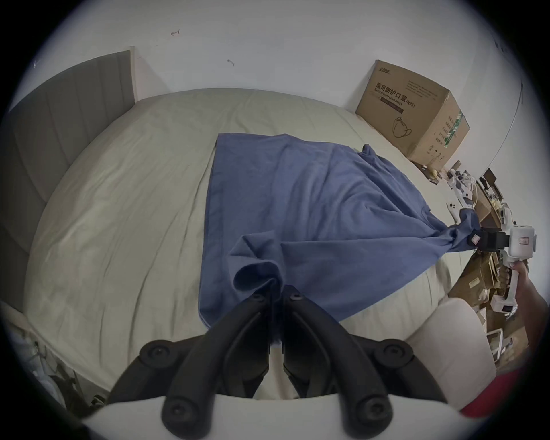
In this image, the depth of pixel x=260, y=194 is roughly 25 centimeters.
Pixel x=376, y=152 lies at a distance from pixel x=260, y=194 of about 53 centimeters.
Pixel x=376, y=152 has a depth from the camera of 51 centimeters.
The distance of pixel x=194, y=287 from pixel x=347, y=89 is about 134 centimeters.
